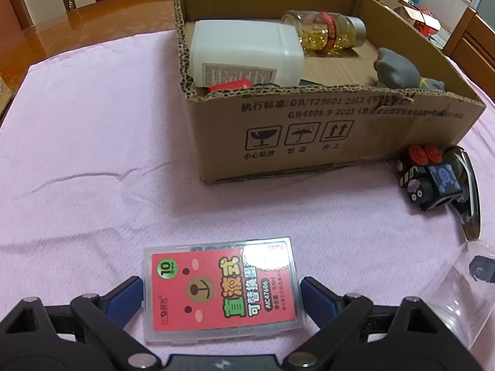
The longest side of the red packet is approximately 82 millimeters.
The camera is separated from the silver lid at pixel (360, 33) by 219 millimeters.
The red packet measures 50 millimeters across.
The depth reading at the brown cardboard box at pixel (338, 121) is 143 millimeters.
